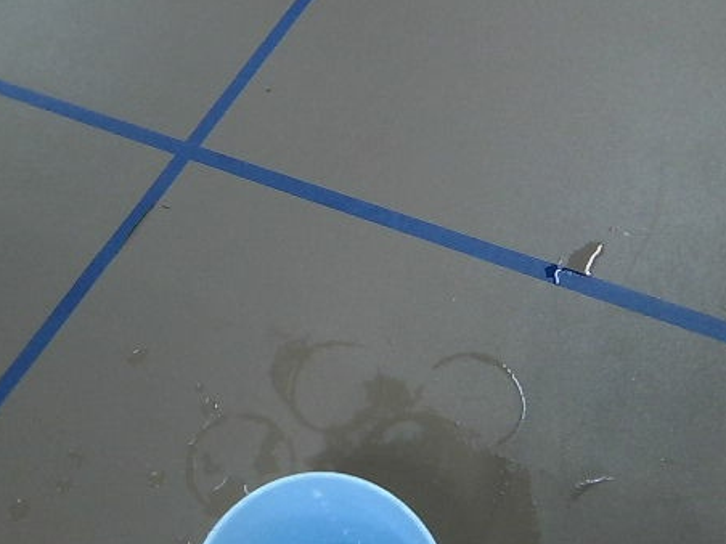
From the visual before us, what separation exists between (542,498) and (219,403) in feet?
0.459

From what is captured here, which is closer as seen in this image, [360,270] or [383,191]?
[360,270]

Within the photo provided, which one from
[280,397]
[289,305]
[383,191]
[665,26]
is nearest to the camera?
[280,397]

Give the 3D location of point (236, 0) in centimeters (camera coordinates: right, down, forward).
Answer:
(-8.0, -17.1, 46.5)

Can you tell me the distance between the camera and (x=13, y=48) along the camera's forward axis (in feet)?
1.528

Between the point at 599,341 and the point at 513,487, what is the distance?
7.4cm

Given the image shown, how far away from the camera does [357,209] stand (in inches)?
14.58

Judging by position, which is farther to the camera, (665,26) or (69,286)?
(665,26)

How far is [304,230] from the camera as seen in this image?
14.47 inches

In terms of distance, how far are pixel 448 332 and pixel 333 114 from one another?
147mm

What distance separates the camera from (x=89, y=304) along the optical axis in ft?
1.177

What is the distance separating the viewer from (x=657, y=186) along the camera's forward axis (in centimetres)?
35.7

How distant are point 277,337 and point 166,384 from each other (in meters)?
0.054

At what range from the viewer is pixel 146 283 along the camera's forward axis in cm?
36.1

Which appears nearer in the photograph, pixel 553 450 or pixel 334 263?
pixel 553 450

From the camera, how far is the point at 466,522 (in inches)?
11.32

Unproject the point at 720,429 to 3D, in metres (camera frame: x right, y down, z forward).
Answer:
(0.139, 0.061, 0.296)

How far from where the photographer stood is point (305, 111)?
0.409 m

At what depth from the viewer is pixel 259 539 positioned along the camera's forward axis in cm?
23.5

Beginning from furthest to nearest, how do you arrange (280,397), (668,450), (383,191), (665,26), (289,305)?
(665,26)
(383,191)
(289,305)
(280,397)
(668,450)

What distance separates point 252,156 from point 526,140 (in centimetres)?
14.3

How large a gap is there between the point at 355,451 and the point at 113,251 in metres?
0.165

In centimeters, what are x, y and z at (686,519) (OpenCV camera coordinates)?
(12.0, 9.2, 28.0)
